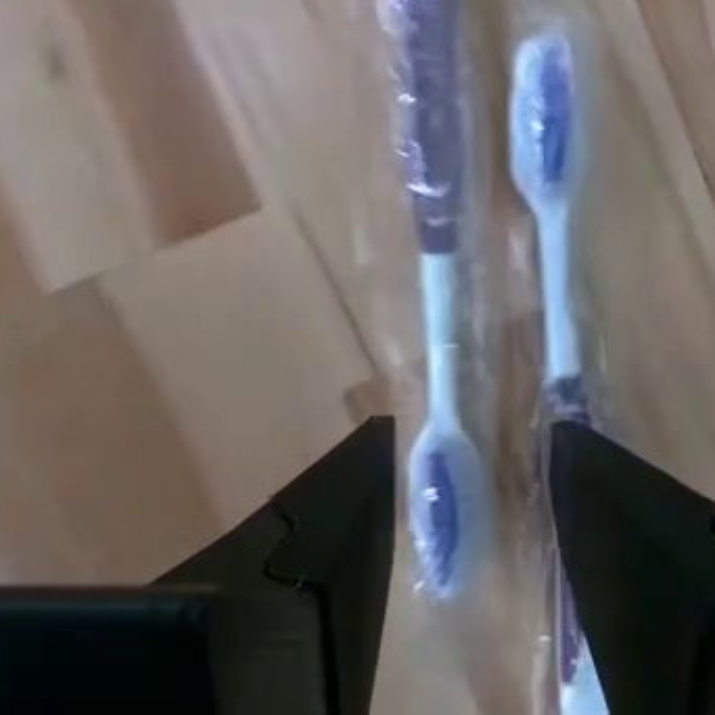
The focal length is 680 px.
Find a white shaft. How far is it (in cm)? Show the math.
Location: (435, 264)
Edge pixels: (437, 255), (441, 420)
Size in the image = sqrt((441 - 437)^2 + (420 - 255)^2) = 165 px
Real size: about 3.5 cm
Depth = focal length * real size / size in the image = 680 * 3.5 / 165 = 14.4 cm
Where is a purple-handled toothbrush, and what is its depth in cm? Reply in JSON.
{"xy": [542, 118], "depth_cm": 14.2}
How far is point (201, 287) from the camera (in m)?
0.140
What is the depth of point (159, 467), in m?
0.139
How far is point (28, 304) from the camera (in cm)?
13.6
